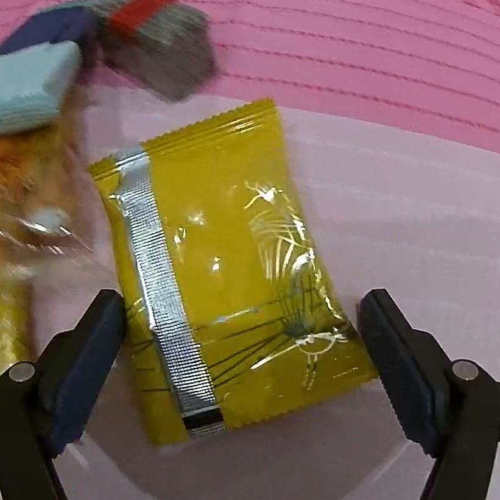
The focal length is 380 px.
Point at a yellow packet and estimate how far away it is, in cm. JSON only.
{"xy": [226, 257], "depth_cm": 10.9}
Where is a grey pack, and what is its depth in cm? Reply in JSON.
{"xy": [158, 42], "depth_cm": 13.4}
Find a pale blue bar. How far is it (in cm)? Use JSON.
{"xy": [13, 86], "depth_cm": 11.8}
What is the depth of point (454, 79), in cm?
16.9
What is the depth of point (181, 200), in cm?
11.5
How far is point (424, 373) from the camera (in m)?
0.07
